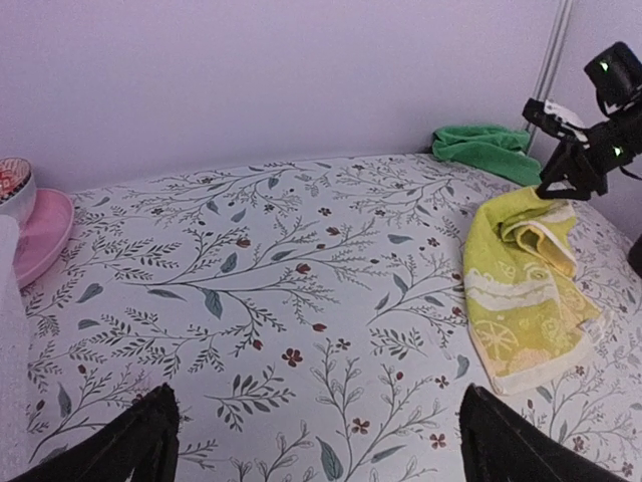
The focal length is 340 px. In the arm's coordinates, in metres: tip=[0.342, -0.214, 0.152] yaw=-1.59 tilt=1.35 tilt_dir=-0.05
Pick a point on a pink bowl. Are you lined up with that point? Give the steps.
Pink bowl: pixel (45, 233)
Where the gripper would land if it went straight down: below the picture
Error right in the picture ≈ -0.320 m
Error up in the picture ≈ 0.216 m
Picture right, in the arm's axes = (cos(yaw), sin(yaw)) = (cos(-1.59), sin(-1.59)) = (-0.019, -1.000)
Picture up, in the arm's axes = (-sin(yaw), cos(yaw)) = (1.000, -0.019)
Move = error right × picture right + error up × picture up = -0.320 × (-0.019, -1.000) + 0.216 × (1.000, -0.019) = (0.222, 0.316) m
New position = tip + move = (0.342, -0.214) + (0.222, 0.316) = (0.564, 0.102) m
Distance to move = √(0.222² + 0.316²) = 0.386 m
Lined up (within 0.02 m)? 0.386 ≥ 0.02, so no
